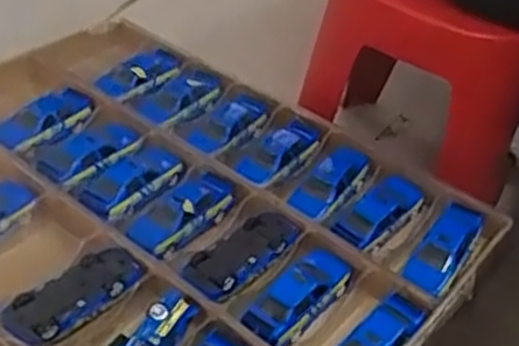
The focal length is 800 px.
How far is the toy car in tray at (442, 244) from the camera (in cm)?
85.5
